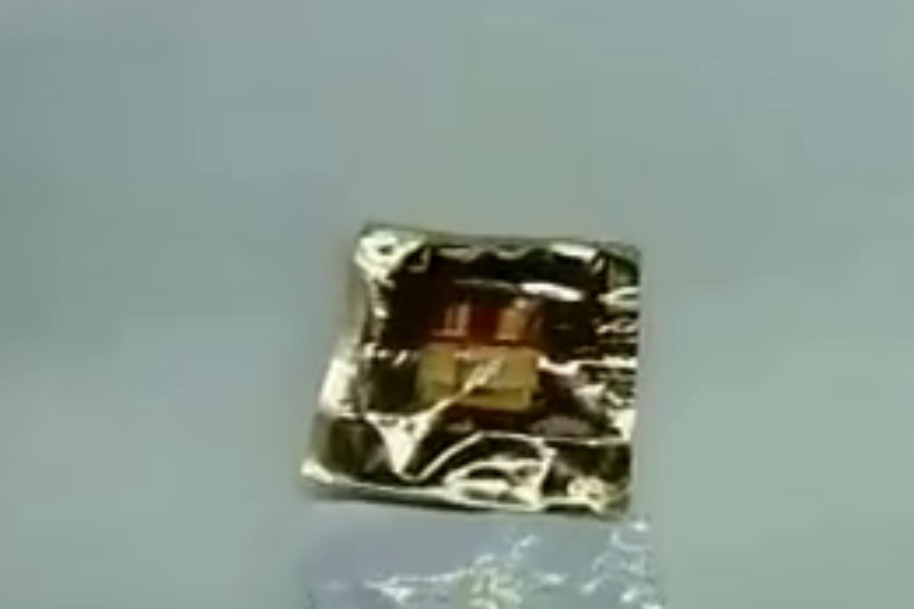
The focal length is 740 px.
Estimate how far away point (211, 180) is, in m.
0.177
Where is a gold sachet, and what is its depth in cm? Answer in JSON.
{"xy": [485, 365], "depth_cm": 15.3}
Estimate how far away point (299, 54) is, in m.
0.198
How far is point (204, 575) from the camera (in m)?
0.133
